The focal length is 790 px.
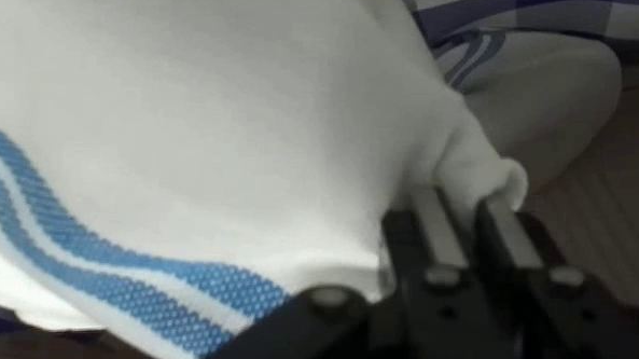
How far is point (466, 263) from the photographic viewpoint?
138 millimetres

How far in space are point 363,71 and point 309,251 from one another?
46 millimetres

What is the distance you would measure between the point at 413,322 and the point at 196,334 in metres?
0.092

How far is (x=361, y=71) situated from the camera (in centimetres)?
19.4

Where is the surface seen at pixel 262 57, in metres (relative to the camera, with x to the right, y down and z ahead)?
(-0.014, -0.030, 0.193)

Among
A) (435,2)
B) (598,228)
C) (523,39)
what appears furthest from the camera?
(598,228)

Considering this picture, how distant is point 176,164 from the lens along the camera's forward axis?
0.649 feet

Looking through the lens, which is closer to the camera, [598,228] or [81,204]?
[81,204]

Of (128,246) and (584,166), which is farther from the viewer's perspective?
(584,166)

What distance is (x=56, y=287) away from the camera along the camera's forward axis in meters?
0.205

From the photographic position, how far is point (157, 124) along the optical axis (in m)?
0.197

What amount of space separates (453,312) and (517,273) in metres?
0.023

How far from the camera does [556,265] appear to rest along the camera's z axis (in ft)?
0.457

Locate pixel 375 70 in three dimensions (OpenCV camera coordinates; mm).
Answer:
(14, -27, 195)

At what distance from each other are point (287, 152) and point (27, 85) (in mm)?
70

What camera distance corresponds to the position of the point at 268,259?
0.194 metres

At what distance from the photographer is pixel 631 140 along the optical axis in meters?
0.492
